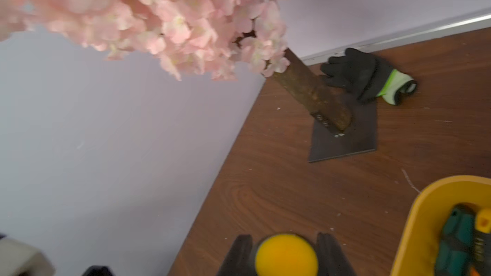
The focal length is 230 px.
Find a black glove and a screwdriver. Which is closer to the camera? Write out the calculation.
Black glove: at (359, 72), depth ~ 47.1 cm
Screwdriver: at (452, 259), depth ~ 22.8 cm
Depths: 22.8 < 47.1
Closer: screwdriver
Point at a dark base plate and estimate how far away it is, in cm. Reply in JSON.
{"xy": [329, 146], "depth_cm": 46.6}
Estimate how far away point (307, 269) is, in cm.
6.3
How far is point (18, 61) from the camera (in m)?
0.47
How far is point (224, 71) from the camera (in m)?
0.30
